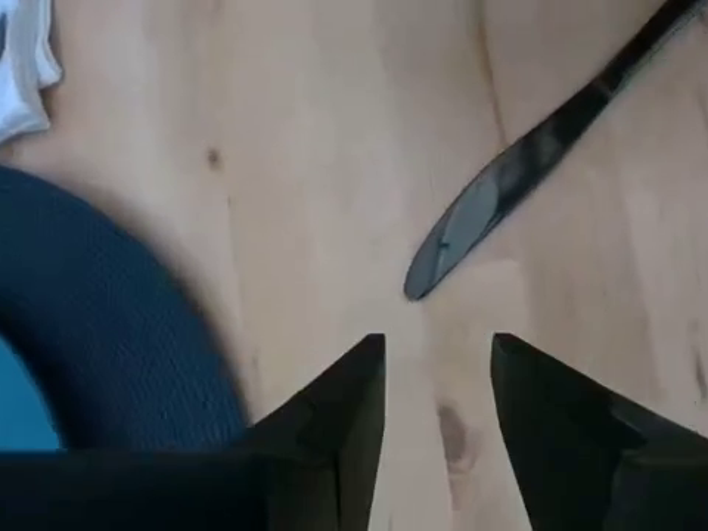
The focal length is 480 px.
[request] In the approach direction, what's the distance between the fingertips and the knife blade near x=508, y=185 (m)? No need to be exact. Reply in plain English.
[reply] Approximately 0.10 m.
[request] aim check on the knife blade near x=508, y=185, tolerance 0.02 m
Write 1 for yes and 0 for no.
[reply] 0
